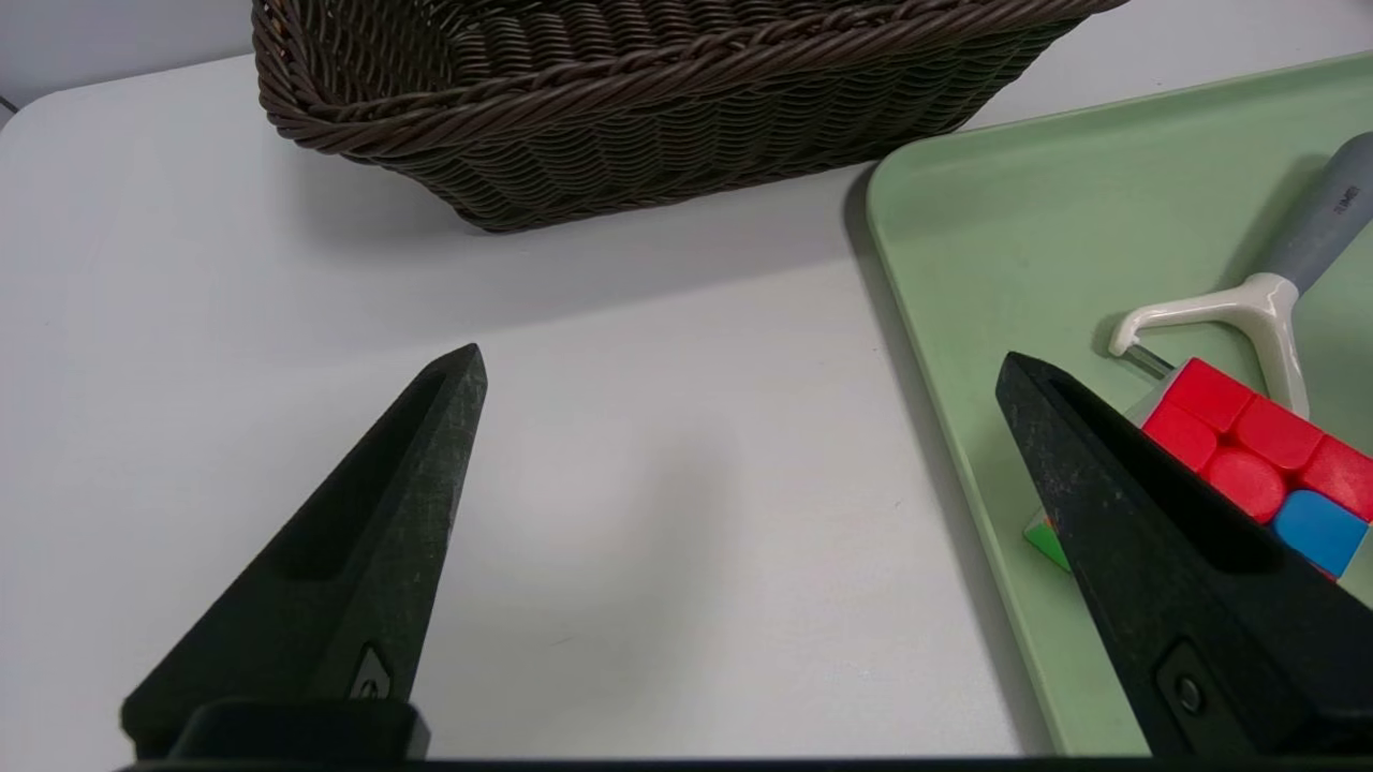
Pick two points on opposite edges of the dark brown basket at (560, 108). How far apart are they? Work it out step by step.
Physical size ≈ 26.4 cm
Opposite edges: (268, 115), (970, 115)
Apparent size = 970 - 268 = 702 px
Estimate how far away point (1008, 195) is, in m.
0.295
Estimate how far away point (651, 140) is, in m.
0.259
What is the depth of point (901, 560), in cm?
23.7
